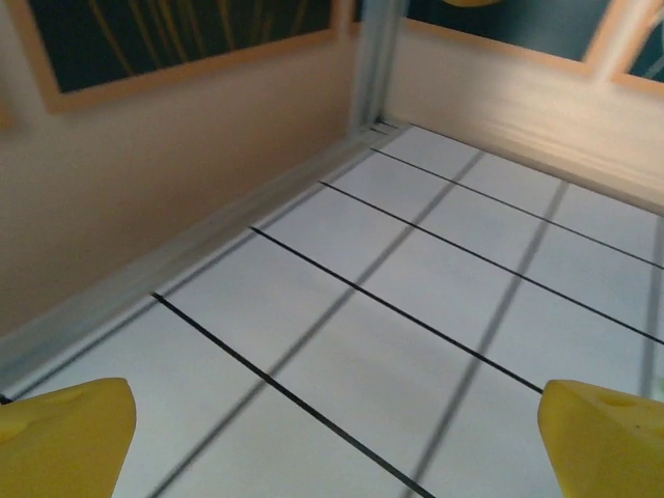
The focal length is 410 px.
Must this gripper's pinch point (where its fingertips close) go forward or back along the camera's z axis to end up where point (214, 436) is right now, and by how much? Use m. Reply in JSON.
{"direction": "forward", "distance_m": 0.126}

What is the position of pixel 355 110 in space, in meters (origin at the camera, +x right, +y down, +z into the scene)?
(0.035, -0.197, 0.572)

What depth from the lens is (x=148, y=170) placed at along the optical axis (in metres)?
0.33

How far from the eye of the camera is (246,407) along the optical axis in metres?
0.23

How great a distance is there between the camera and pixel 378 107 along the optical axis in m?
0.59

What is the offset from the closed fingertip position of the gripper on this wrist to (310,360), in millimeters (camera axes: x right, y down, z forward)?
(-14, 35, 167)

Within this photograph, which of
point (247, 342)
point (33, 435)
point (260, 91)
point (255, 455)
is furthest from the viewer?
point (260, 91)

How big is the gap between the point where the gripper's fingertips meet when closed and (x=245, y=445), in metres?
0.15

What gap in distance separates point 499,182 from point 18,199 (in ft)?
1.43

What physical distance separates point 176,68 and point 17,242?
17.2 centimetres

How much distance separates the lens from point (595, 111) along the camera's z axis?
1.474 ft

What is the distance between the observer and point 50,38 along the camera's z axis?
0.25 meters

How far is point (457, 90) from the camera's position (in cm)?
52.3

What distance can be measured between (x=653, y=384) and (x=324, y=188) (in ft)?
0.99

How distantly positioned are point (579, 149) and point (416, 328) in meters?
0.34

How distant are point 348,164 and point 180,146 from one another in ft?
0.59

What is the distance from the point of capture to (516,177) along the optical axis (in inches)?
18.26

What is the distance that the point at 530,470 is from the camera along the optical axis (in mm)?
221

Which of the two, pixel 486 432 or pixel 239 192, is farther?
pixel 239 192

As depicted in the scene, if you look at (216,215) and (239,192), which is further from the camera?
(239,192)

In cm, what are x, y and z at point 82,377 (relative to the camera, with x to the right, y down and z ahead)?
(-14.5, 7.3, 23.8)

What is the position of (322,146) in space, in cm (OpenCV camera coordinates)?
(-1.0, -13.7, 53.9)

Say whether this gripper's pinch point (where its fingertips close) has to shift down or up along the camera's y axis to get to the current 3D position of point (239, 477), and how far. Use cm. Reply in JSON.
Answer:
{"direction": "down", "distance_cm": 8.0}

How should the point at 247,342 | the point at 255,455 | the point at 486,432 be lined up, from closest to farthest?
the point at 255,455, the point at 486,432, the point at 247,342

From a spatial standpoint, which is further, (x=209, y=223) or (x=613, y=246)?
(x=613, y=246)

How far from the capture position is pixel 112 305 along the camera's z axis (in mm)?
279

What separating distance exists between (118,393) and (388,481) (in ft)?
0.56
